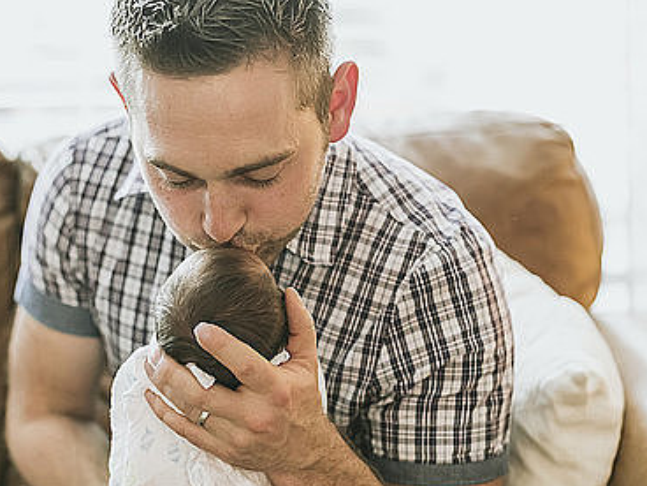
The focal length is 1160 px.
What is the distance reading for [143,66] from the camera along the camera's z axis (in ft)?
3.88

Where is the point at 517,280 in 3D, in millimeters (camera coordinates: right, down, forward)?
(276, 54, 1667)

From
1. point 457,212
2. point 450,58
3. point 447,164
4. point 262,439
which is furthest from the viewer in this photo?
point 450,58

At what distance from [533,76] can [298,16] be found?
1.20m

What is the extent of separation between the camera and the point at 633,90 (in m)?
2.21

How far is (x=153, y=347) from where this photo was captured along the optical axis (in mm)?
1199

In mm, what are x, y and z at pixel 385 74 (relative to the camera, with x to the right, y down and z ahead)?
(121, -326, 2273)

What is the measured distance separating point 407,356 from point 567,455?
236mm

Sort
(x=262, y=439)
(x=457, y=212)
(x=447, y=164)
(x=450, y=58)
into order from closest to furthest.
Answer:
(x=262, y=439), (x=457, y=212), (x=447, y=164), (x=450, y=58)

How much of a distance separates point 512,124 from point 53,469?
2.90 ft

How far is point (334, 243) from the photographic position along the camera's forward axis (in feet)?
4.61

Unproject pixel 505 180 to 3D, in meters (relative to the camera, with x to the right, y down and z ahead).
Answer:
(0.27, -0.09, 1.77)

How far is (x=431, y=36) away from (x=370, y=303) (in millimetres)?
1035

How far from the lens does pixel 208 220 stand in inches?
47.6

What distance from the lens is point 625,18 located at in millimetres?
2257

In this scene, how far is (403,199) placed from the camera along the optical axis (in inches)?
55.7

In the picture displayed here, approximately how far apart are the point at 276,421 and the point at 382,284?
10.5 inches

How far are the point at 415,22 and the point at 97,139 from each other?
92 centimetres

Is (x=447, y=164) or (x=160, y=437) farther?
(x=447, y=164)

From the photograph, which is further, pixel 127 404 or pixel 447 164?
pixel 447 164

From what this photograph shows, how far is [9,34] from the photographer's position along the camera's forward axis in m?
2.21

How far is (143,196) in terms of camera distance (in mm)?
1502

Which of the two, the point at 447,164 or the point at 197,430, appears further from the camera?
the point at 447,164
